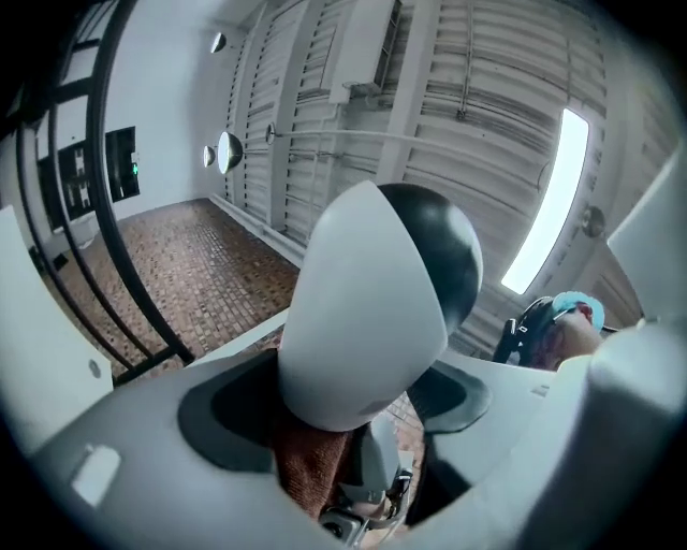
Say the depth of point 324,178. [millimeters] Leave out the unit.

1997

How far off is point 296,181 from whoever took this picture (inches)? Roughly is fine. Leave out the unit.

92

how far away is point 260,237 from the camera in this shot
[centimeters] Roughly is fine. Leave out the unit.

247

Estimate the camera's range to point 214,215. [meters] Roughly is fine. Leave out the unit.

2.98

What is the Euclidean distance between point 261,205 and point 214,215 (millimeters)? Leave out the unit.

1137

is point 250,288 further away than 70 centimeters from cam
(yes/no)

yes

